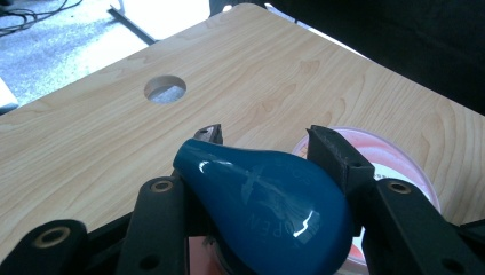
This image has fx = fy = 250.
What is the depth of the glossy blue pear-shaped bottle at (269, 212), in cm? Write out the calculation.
Actual span ~ 4.6 cm
Edge pixels: (201, 202), (352, 225)
Span in pixels = sqrt((352 - 201)**2 + (225 - 202)**2) = 153 px
Depth = focal length * actual span / span in pixels = 250 * 4.6 / 153 = 7.5 cm
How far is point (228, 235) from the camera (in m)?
0.073
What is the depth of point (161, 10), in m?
1.518
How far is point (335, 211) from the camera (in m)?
0.073
